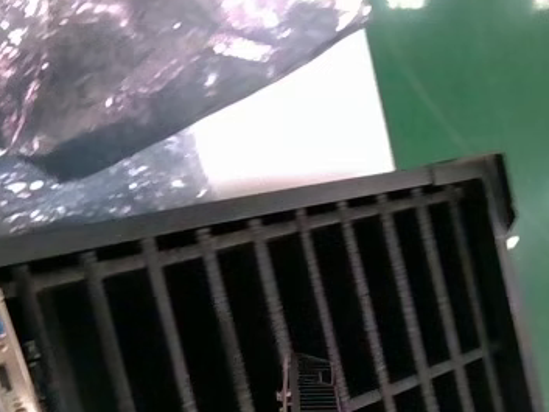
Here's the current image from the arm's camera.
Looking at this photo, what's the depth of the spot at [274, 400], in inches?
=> 16.6 inches
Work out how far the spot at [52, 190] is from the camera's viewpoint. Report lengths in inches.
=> 17.2 inches
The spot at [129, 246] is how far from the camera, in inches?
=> 15.3 inches
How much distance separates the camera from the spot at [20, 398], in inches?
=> 12.3 inches
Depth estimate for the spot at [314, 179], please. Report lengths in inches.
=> 24.4 inches
